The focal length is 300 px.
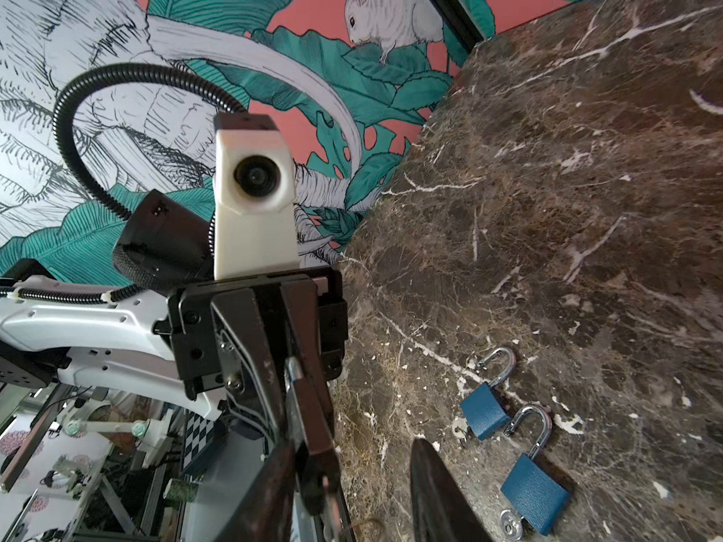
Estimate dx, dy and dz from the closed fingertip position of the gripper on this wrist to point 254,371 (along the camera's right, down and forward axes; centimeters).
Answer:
(-3.9, -1.5, 2.9)

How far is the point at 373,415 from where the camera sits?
1.317 feet

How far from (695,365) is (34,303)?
0.55 m

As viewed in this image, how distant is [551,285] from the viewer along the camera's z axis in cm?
30.4

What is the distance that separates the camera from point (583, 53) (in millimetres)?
417

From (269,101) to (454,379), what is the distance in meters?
0.59

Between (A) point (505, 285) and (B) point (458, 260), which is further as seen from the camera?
(B) point (458, 260)

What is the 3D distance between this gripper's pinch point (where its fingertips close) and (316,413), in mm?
15

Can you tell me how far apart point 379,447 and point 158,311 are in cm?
28.8

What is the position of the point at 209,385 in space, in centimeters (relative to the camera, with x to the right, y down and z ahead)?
(-9.1, 6.5, 17.7)

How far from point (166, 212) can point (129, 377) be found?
269mm

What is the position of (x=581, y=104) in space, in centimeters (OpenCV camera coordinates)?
(26.2, -18.6, 38.1)

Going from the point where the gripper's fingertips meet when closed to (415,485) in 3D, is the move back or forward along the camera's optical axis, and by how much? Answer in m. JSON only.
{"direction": "back", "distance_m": 0.018}

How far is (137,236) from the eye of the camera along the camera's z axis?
0.20 m

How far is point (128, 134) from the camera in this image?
55.4cm

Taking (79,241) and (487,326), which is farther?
(79,241)

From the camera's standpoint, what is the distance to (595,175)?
0.32 metres

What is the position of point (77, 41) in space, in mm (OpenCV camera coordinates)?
(-466, -352, 492)

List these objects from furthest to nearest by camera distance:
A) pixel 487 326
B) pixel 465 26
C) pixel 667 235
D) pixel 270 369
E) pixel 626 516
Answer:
pixel 465 26 → pixel 487 326 → pixel 667 235 → pixel 626 516 → pixel 270 369

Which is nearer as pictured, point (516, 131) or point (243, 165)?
point (243, 165)

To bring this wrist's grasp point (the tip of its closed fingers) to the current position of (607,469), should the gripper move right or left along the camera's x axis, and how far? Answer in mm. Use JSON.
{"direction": "right", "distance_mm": 174}

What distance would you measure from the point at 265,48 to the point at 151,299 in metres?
0.52

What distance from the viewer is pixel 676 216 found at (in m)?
0.25

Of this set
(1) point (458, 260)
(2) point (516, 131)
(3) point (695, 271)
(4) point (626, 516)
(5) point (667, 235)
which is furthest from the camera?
(2) point (516, 131)

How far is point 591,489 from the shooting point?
21.4 centimetres

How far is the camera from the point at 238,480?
0.59 metres

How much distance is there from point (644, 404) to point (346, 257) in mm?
538
